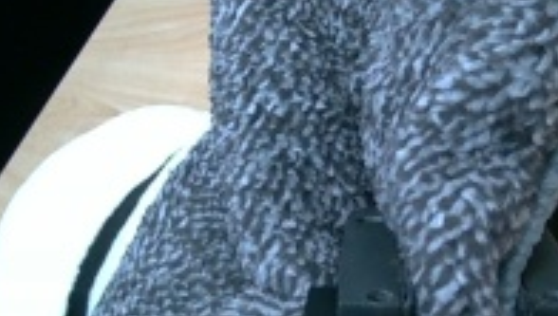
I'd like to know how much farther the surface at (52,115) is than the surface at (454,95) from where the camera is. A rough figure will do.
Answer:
19 in.
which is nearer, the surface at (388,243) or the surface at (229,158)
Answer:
The surface at (388,243).
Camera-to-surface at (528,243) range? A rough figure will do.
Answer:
3 in.
